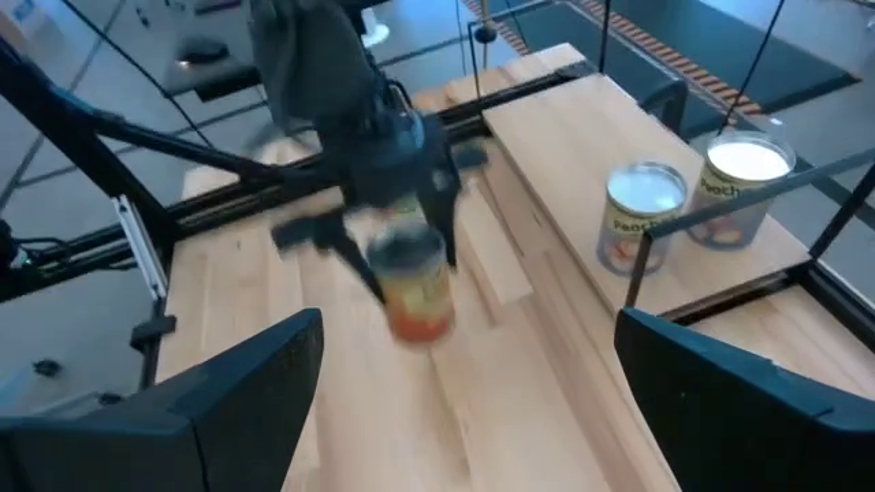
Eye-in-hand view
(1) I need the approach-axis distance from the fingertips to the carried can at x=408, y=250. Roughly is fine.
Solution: 246 mm
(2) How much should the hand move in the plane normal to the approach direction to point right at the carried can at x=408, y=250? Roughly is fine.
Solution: Left: 31 mm, down: 74 mm
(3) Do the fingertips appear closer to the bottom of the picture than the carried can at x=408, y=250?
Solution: Yes
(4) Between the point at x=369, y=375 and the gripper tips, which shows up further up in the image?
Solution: The gripper tips
